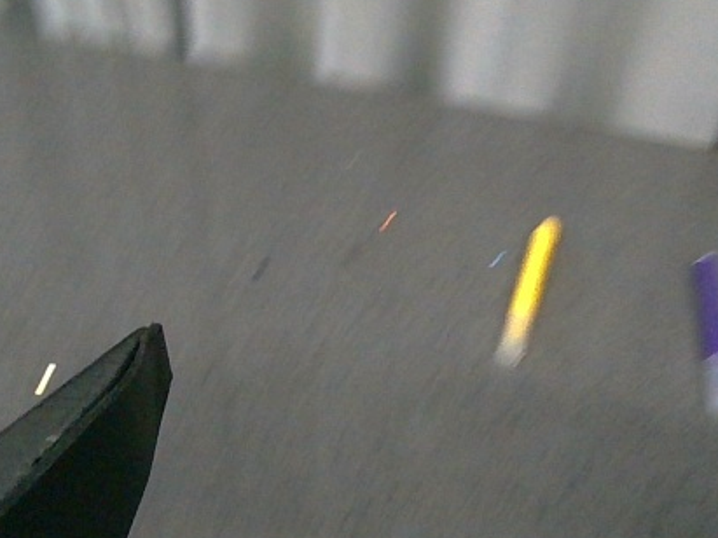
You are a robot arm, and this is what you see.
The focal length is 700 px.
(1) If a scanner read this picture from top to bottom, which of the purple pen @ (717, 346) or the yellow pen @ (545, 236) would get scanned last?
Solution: the purple pen
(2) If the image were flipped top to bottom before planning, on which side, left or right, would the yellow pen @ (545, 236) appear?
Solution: right
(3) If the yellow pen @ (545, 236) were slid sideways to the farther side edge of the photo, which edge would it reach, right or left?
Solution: left
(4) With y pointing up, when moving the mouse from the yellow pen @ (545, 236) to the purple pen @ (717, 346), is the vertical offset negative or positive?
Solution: negative
